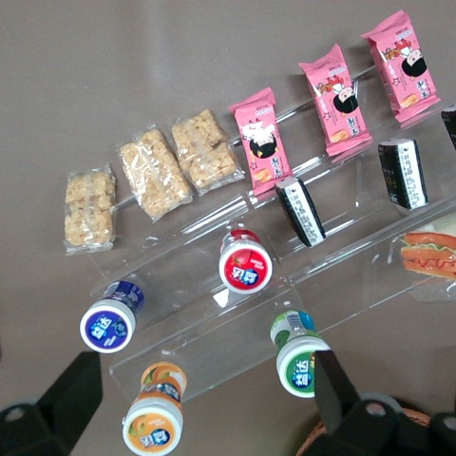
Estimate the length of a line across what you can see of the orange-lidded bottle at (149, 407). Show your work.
True size ≈ 4.9 cm
Edges: (130, 406), (182, 411)
Size in the image = √((182 − 130)² + (411 − 406)²) = 52 px
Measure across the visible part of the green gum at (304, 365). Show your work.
True size ≈ 9.3 cm
Edges: (293, 310), (311, 398)
Size in the image = √((311 − 293)² + (398 − 310)²) = 90 px
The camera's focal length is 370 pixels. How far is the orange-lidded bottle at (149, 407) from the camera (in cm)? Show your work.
Depth = focal length × true size ÷ size in the image = 370 × 4.9 ÷ 52 = 34.9 cm
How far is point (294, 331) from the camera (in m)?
0.364
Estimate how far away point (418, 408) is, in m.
0.610
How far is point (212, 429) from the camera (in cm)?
60.4
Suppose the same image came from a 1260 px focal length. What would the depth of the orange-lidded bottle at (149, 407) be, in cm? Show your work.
Depth = focal length × true size ÷ size in the image = 1260 × 4.9 ÷ 52 = 118.7 cm
